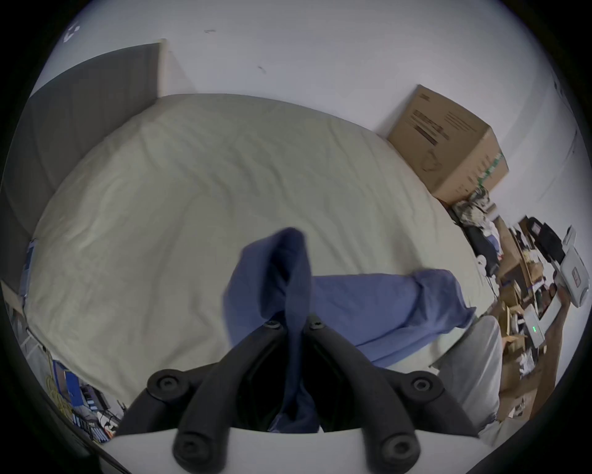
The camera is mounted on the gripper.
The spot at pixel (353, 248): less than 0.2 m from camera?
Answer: No.
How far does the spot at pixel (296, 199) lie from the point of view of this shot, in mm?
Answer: I'd estimate 367 mm.
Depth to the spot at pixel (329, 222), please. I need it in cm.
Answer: Roughly 36.3 cm.
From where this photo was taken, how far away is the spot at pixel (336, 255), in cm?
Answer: The depth is 31.9 cm.
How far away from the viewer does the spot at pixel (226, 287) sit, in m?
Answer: 0.218 m from the camera.
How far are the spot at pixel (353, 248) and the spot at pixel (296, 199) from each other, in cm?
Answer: Best guess: 15.6 cm.
